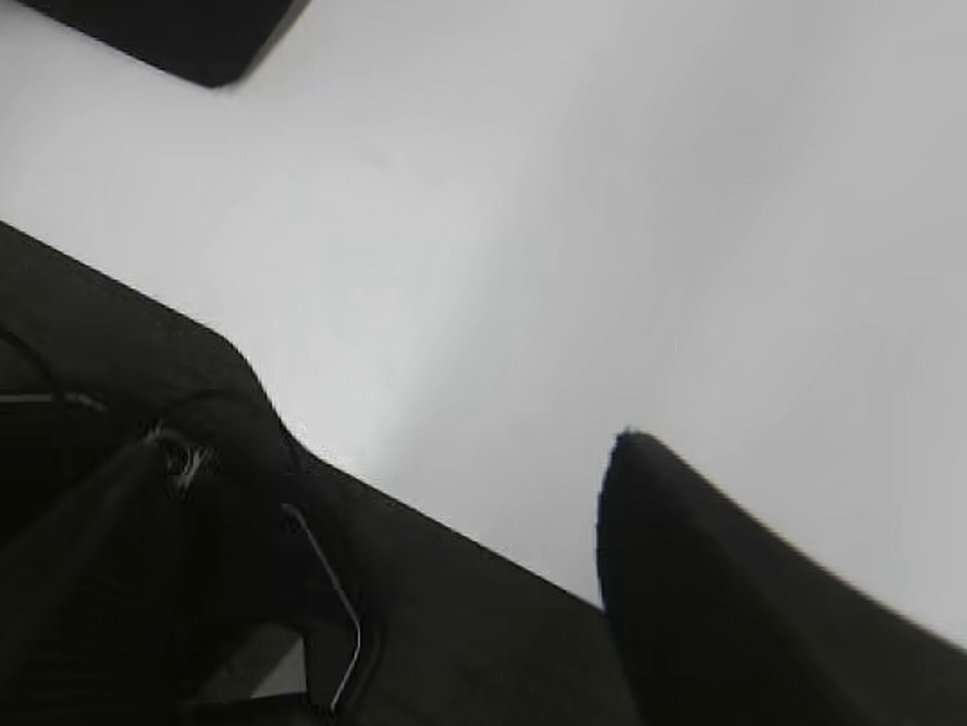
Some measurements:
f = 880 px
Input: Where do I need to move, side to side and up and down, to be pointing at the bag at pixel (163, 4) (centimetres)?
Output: Left 7.7 cm, up 4.7 cm
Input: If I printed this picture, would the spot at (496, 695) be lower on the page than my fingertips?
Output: Yes
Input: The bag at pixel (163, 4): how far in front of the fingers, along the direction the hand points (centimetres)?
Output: 24.4 cm
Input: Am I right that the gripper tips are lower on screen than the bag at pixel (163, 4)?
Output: Yes
